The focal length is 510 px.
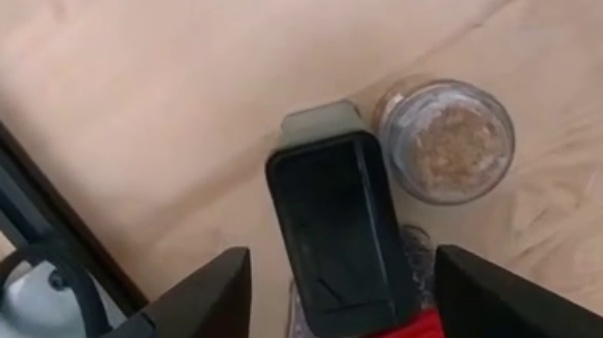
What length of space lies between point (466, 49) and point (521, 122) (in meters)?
0.038

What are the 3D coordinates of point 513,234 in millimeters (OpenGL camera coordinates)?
(91, -28, -221)

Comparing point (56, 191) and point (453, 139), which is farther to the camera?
point (56, 191)

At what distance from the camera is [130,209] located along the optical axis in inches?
8.63

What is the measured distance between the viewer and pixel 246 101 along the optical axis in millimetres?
209

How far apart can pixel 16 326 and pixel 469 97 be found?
0.638 feet

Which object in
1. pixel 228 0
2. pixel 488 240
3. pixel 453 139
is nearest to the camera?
pixel 453 139

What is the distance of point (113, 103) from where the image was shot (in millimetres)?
209

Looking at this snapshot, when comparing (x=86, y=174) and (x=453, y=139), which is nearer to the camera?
(x=453, y=139)

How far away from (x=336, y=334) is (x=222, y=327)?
0.065 m

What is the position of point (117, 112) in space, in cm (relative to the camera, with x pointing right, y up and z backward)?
(-7.6, 2.3, -21.0)

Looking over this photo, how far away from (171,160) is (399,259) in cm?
11.4

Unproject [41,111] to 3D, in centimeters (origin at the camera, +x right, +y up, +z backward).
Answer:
(-10.8, 2.4, -21.0)

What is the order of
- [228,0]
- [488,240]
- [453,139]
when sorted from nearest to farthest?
[453,139], [228,0], [488,240]

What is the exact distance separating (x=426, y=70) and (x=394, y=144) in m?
0.059

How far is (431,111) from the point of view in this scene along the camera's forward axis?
159 millimetres

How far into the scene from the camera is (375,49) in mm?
204

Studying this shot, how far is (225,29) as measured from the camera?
0.203 metres

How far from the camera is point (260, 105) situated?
209mm

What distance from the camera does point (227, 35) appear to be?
8.00 inches

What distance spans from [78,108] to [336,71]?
10.7 cm

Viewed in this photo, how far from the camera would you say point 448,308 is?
97mm
